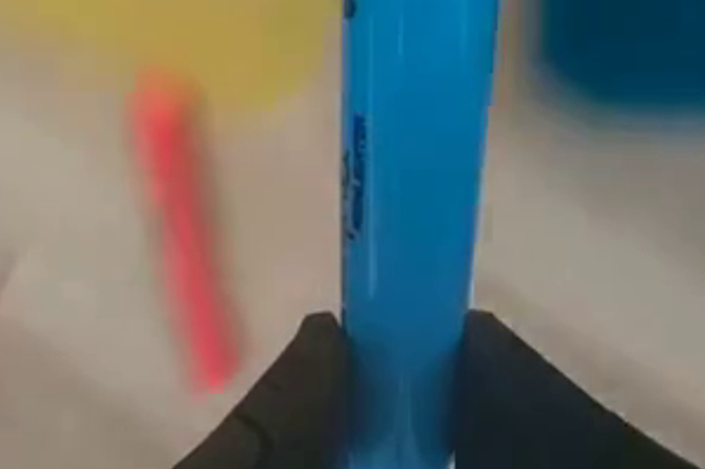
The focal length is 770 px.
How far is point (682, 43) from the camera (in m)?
0.245
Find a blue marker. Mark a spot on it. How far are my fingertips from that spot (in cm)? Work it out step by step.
Where the fingertips would meet: pixel (391, 349), depth ~ 10.9 cm
Blue marker: pixel (423, 144), depth ~ 8.5 cm
Forward = object depth - fingertip depth = 8.5 - 10.9 = -2.4 cm
Right of the fingertips ~ 0.1 cm
Down from the fingertips ~ -2.7 cm
Total distance = sqrt(forward**2 + right**2 + down**2) = sqrt((-2.4)**2 + 0.1**2 + (-2.7)**2) = 3.6 cm
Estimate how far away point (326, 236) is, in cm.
28.8
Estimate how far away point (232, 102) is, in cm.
27.9
